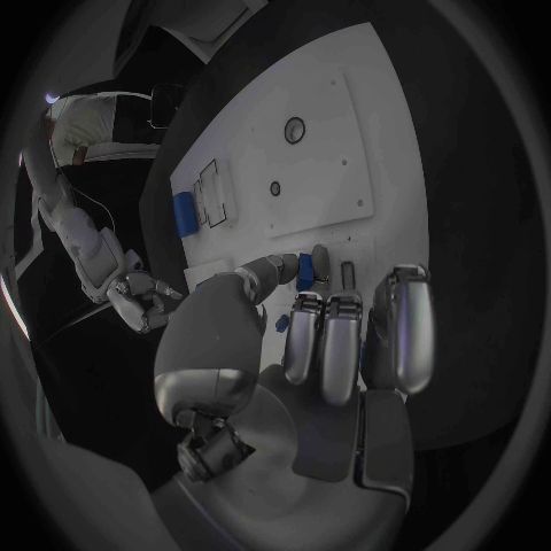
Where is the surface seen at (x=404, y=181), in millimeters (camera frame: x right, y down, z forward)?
(106, -63, 94)

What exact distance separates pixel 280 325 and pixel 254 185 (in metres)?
0.136

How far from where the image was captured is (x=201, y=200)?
0.203 meters

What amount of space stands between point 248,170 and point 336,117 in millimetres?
107

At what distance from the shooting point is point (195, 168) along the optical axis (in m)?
0.210

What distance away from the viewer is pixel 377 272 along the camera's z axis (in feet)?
0.414

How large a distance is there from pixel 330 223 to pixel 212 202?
14.8 cm

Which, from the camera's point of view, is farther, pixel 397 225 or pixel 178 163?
pixel 178 163

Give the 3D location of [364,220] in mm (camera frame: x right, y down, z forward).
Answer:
(77, -39, 121)

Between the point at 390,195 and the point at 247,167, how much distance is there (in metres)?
0.153

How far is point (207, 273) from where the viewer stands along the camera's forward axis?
23.7 cm

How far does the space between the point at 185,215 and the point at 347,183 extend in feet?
0.749

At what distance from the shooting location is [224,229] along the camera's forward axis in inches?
8.24

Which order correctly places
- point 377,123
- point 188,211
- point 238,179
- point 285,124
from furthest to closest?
point 188,211, point 238,179, point 285,124, point 377,123

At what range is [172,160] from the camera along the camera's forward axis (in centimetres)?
25.4

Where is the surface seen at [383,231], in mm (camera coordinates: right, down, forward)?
(93, -32, 114)

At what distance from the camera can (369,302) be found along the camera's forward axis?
0.129 m

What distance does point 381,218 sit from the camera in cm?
11.3

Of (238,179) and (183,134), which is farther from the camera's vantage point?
(183,134)

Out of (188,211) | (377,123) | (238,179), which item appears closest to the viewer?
(377,123)

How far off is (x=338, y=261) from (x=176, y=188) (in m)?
0.310

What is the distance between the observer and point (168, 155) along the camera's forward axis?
260 millimetres

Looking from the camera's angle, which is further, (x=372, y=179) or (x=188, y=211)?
(x=188, y=211)
